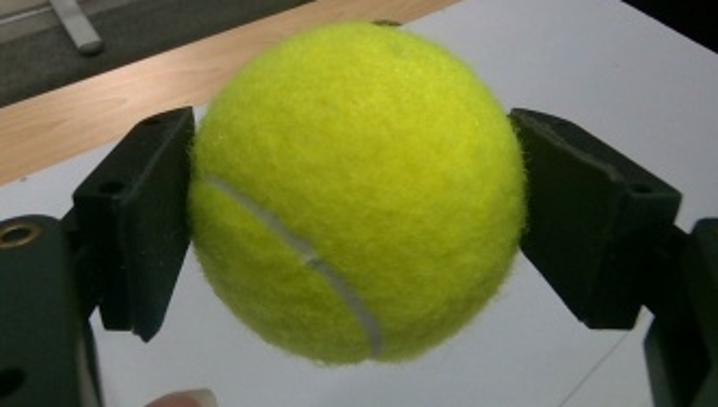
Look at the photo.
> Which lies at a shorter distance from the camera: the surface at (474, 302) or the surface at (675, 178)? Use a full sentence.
Comparing the surface at (474, 302) with the surface at (675, 178), the nearer to the camera is the surface at (474, 302).
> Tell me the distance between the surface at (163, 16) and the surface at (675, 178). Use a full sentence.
The Euclidean distance from the surface at (163, 16) to the surface at (675, 178) measures 151.6 cm.
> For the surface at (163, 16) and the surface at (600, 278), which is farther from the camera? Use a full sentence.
Comparing the surface at (163, 16) with the surface at (600, 278), the object at greater depth is the surface at (163, 16).
